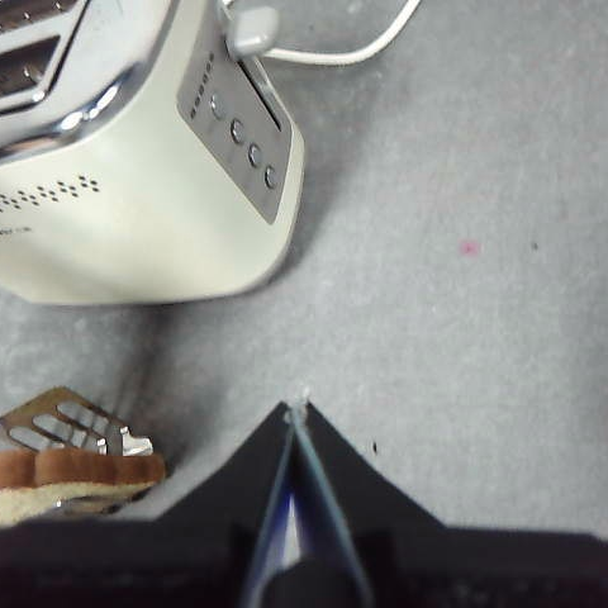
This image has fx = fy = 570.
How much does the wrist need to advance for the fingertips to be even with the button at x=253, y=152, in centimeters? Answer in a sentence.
The approach depth from the fingertips to the button at x=253, y=152 is about 22.9 centimeters.
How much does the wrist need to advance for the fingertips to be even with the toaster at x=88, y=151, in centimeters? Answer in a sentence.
The approach depth from the fingertips to the toaster at x=88, y=151 is about 15.0 centimeters.
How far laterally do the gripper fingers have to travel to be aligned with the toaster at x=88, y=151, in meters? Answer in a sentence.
Lining my fingers up with the toaster at x=88, y=151 takes a sideways move of 0.097 meters to the left.
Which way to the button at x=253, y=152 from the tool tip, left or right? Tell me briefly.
The button at x=253, y=152 lies to the gripper's left.
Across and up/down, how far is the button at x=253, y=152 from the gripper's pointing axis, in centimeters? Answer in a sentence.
It's 2.9 centimeters to the left and 3.3 centimeters up in the gripper's frame.
